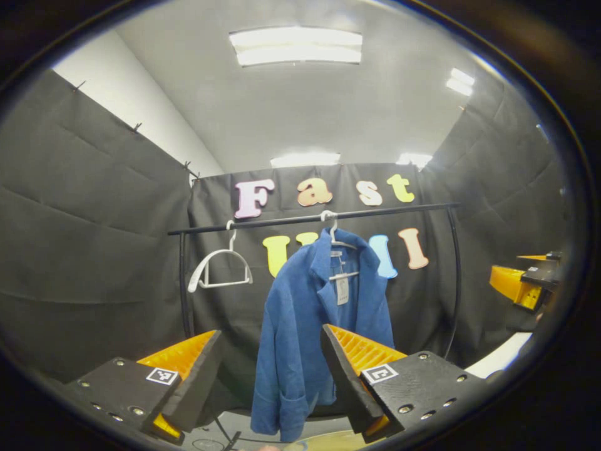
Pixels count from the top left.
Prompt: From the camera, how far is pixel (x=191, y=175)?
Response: About 4.9 feet

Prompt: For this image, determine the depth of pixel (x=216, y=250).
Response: About 3.9 feet

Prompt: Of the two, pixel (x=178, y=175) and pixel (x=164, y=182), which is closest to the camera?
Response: Pixel (x=164, y=182)

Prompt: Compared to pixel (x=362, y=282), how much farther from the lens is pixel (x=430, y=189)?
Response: About 2.6 feet

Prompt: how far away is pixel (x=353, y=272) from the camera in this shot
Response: About 1.8 feet

